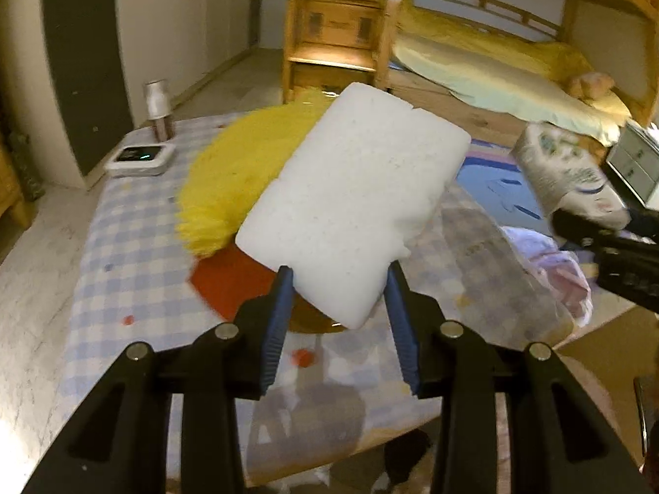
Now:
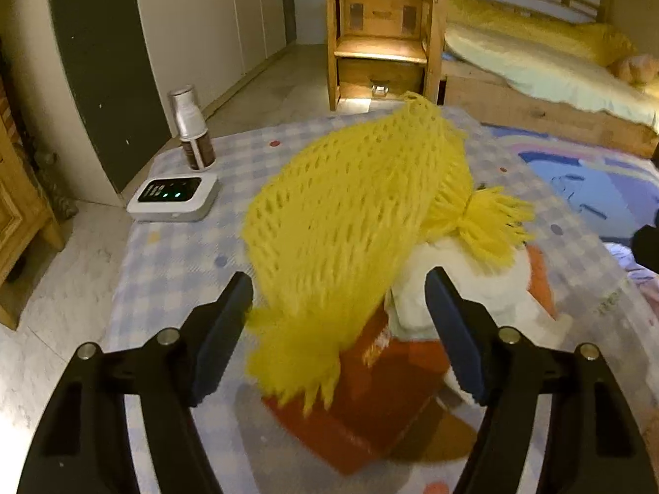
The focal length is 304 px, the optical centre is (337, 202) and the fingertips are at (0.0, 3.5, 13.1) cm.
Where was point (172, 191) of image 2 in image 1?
[141, 154]
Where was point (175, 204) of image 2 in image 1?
[142, 162]
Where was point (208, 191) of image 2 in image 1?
[168, 155]
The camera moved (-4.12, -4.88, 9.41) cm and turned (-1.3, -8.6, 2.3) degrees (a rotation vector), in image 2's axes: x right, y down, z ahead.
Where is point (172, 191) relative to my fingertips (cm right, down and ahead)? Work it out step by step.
Match in image 1: (141, 154)
Lens distortion: too large to triangulate
Depth ≈ 26.5 cm
Right of the camera ≈ -16.1 cm
Down from the camera ≈ -1.1 cm
Offset = (right, down, depth) - fingertips = (-16.1, -1.1, 26.5) - (0.0, 3.5, 13.1) = (-16.1, -4.6, 13.4) cm
Would closing now pinch that exact spot? no
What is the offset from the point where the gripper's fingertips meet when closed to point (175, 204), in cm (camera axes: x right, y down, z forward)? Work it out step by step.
Match in image 1: (142, 162)
Lens distortion: too large to triangulate
Depth ≈ 25.2 cm
Right of the camera ≈ -15.0 cm
Down from the camera ≈ 0.2 cm
Offset = (right, down, depth) - fingertips = (-15.0, 0.2, 25.2) - (0.0, 3.5, 13.1) = (-15.0, -3.3, 12.1) cm
Would closing now pinch that exact spot? no
